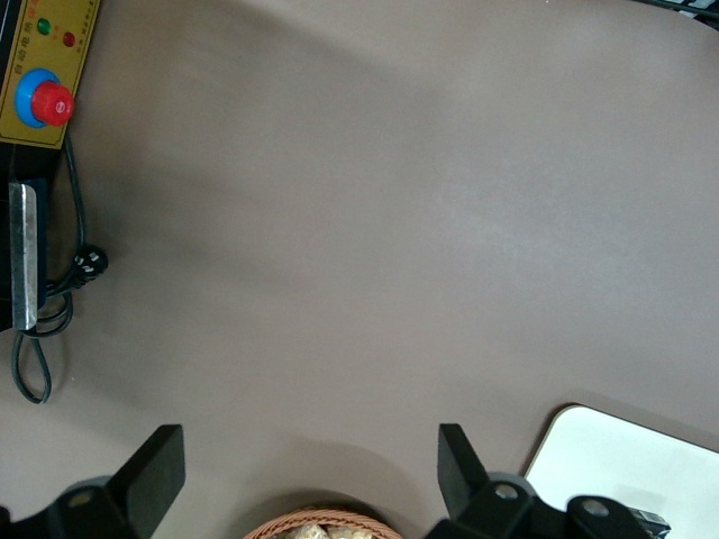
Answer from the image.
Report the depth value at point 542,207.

49.7 centimetres

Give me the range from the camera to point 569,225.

50.0 centimetres

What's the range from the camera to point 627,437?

53.7 centimetres

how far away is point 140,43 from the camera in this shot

47.2 centimetres

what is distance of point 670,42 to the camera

46.5 centimetres

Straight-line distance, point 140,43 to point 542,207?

48.1 centimetres

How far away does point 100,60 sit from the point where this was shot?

47.4 centimetres

